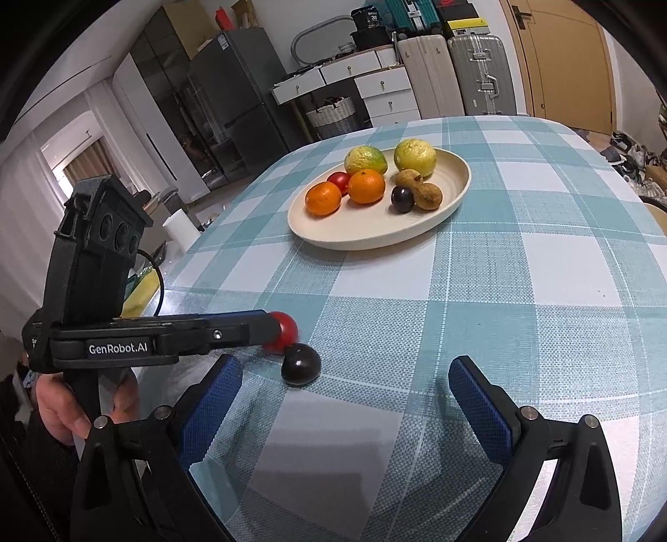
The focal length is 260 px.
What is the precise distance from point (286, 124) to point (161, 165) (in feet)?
7.101

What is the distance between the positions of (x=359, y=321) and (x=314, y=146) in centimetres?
60.7

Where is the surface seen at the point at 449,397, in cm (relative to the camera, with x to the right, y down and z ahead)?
(6.0, 6.3, 13.0)

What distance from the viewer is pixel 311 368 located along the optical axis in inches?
6.25

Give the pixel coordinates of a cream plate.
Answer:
(438, 208)

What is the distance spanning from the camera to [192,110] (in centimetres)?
197.9

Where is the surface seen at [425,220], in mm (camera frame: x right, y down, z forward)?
(63, -54, 191)

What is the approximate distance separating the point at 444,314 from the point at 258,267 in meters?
0.216

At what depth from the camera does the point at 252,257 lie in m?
0.315

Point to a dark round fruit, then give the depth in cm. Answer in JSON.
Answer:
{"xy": [300, 365], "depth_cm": 15.6}

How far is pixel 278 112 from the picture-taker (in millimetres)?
1773

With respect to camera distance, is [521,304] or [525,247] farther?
[525,247]

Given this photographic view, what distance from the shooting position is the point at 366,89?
56.97 inches

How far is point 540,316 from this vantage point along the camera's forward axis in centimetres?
13.6

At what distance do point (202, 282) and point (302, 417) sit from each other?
26.3 cm

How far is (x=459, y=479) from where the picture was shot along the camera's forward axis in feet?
0.315

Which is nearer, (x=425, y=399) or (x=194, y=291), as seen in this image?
(x=425, y=399)

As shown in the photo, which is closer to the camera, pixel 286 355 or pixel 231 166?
pixel 286 355

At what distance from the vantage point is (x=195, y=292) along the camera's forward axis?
31.3cm
